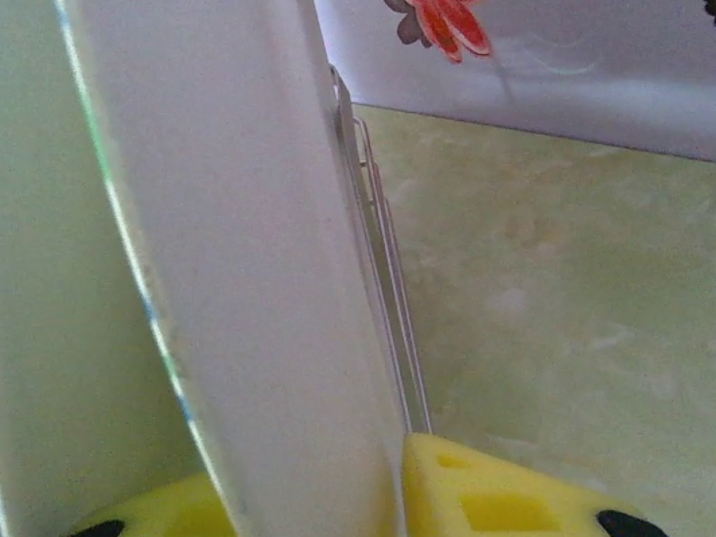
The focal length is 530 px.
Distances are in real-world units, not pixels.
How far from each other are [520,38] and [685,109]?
9.2 centimetres

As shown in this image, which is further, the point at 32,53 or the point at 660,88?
the point at 660,88

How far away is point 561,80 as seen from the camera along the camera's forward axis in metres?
0.289

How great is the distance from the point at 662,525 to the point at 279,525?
18.6cm

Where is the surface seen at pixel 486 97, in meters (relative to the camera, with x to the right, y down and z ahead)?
(0.084, -0.111, 0.339)

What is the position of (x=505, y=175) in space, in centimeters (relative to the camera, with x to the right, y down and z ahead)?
(9.0, -5.7, 32.2)

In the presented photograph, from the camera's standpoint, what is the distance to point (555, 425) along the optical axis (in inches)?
8.81

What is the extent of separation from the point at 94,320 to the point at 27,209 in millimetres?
17

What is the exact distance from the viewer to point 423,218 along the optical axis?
0.331 meters

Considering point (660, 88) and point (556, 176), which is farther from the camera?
point (556, 176)

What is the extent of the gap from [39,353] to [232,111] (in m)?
0.040

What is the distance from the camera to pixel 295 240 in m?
0.074

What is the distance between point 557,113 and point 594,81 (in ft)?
0.116

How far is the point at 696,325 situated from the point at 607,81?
0.131 m

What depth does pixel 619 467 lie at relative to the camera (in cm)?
20.4

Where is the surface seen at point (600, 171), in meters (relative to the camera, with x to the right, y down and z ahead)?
(0.136, -0.054, 0.292)

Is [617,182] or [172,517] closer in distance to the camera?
[172,517]

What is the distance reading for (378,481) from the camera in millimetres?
86

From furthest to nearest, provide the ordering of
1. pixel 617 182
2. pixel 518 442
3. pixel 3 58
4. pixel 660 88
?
pixel 617 182, pixel 660 88, pixel 518 442, pixel 3 58

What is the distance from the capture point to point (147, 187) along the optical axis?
0.161 ft

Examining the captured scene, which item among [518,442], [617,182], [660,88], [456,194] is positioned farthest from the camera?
[456,194]

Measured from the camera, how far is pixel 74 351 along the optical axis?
0.226 ft

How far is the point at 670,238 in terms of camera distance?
0.823 ft
